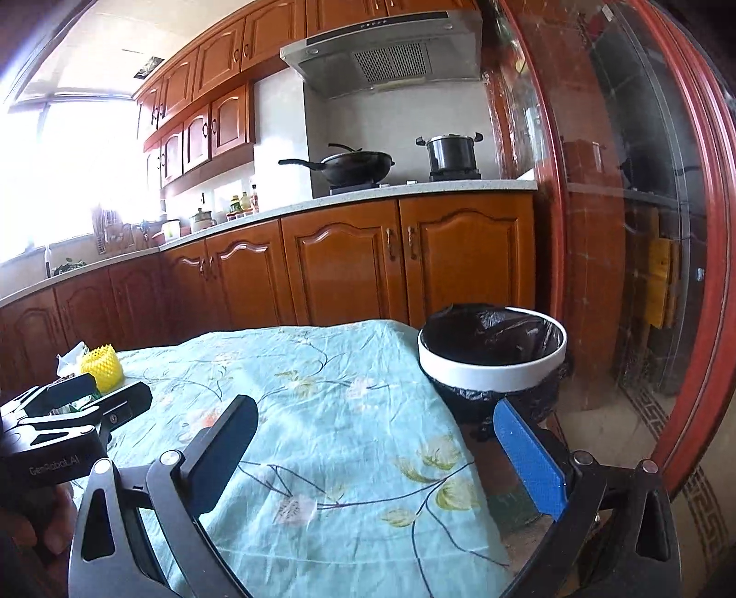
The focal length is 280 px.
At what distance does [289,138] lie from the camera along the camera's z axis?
1.173 m

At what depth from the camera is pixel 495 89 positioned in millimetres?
983

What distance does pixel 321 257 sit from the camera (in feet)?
3.308

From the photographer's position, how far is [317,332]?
524 millimetres

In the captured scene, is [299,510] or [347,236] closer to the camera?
[299,510]

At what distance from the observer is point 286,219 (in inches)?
39.10

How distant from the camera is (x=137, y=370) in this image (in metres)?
0.412

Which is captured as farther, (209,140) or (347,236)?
(209,140)

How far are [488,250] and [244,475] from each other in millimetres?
887

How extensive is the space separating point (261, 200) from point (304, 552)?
1.511m

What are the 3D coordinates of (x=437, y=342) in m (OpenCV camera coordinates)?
(0.089, 0.037, 0.389)

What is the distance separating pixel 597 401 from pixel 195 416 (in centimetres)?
76.5

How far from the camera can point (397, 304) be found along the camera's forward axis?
0.991 m

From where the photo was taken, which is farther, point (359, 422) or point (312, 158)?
point (312, 158)

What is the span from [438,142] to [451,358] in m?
0.955

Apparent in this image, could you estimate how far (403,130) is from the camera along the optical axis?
4.134ft

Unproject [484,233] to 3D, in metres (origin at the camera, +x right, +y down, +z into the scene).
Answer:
(0.356, -0.266, 0.838)

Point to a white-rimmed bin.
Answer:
[492,364]
